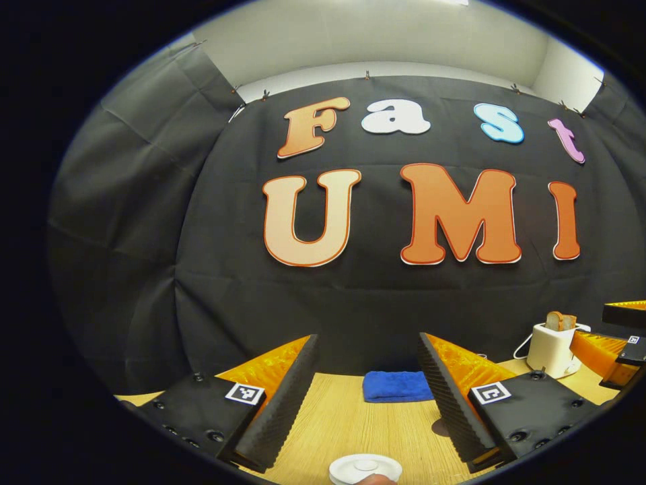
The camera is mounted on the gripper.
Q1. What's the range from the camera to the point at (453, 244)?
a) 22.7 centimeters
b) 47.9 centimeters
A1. b

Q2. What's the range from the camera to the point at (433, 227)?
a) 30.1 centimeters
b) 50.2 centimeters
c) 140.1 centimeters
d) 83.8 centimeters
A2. b

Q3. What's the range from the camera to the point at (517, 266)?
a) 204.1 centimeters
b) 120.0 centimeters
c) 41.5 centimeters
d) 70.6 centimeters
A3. c

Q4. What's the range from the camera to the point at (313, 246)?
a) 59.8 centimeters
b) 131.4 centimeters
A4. a

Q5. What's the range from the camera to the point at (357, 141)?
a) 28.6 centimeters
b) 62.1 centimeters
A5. b

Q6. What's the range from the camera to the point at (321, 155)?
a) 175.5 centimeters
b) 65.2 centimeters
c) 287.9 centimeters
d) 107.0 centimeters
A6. b

